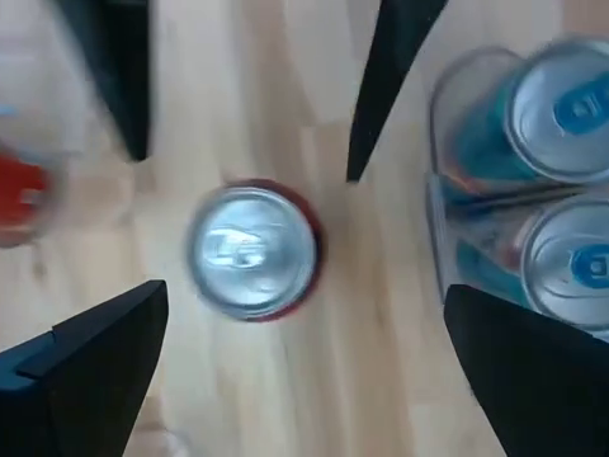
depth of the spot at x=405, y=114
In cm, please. 29.3 centimeters
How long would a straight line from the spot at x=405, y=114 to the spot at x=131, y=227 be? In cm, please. 21.3 centimeters
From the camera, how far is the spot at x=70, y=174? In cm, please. 29.7 centimeters
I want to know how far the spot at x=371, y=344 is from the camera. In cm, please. 29.2 centimeters
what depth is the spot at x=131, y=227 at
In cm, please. 29.6 centimeters
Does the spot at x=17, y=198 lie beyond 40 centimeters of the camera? No
